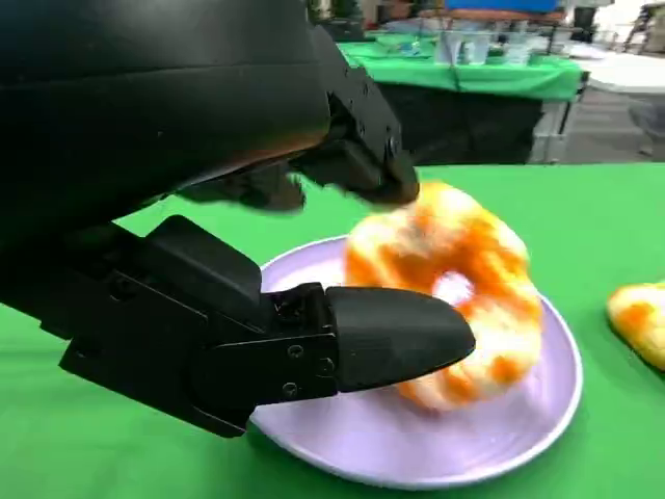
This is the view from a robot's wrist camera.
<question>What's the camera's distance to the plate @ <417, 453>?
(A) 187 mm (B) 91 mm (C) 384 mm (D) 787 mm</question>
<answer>A</answer>
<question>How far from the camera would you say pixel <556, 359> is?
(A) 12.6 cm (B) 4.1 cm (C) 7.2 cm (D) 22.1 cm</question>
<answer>D</answer>
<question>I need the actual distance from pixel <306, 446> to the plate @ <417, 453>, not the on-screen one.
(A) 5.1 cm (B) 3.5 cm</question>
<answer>A</answer>
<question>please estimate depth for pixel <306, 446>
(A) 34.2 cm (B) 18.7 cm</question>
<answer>B</answer>
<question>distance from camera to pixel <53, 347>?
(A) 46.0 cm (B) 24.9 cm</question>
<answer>B</answer>
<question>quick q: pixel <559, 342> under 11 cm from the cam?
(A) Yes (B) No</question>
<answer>B</answer>
